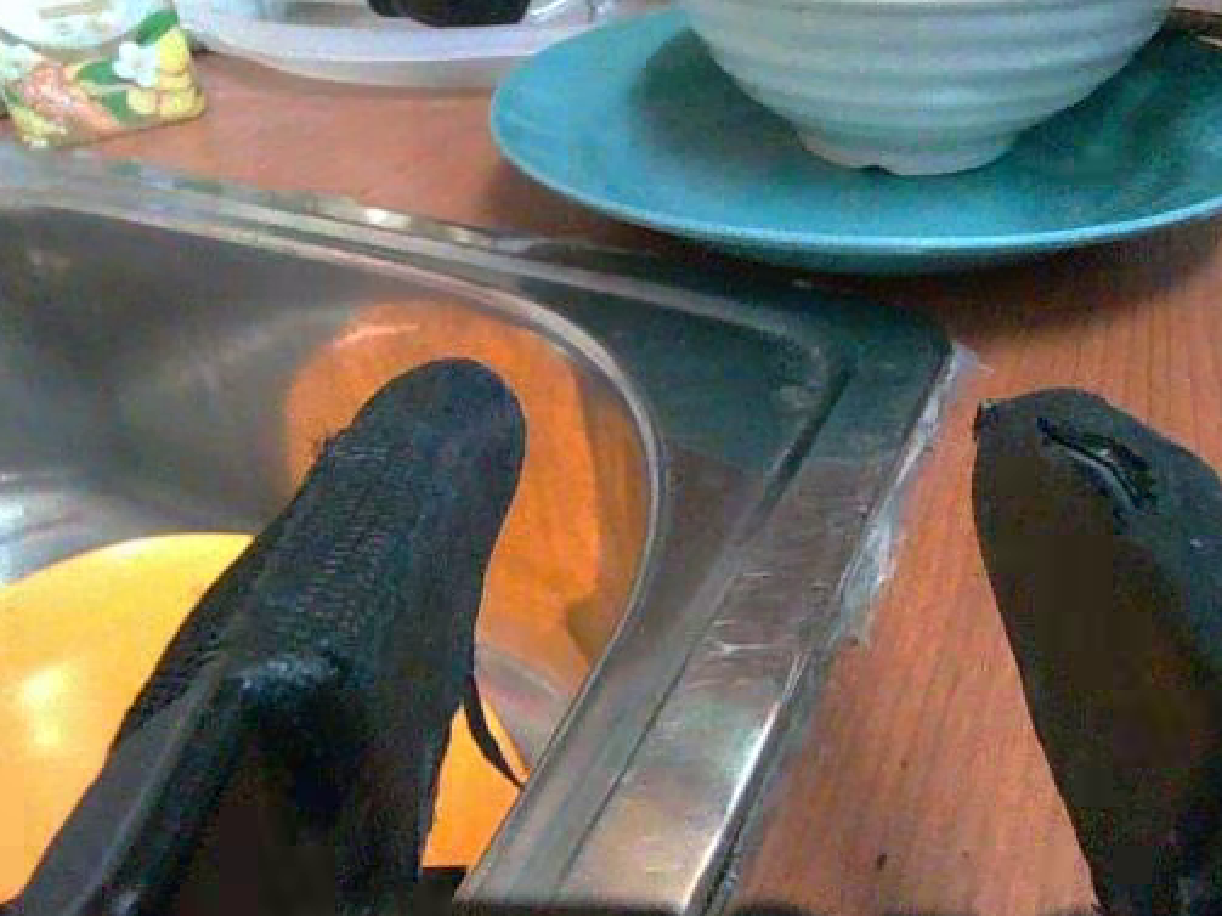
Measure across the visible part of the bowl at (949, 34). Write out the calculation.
Actual size ≈ 12.4 cm
Edge pixels: (710, 47), (1161, 24)
Apparent size = sqrt((1161 - 710)^2 + (47 - 24)^2) = 452 px
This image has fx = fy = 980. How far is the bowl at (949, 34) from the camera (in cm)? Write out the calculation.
Depth = focal length * actual size / apparent size = 980 * 12.4 / 452 = 26.9 cm
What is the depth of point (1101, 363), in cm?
23.1
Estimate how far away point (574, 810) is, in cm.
14.0
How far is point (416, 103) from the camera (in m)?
0.437
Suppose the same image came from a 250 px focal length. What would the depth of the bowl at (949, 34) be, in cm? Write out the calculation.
Depth = focal length * actual size / apparent size = 250 * 12.4 / 452 = 6.9 cm
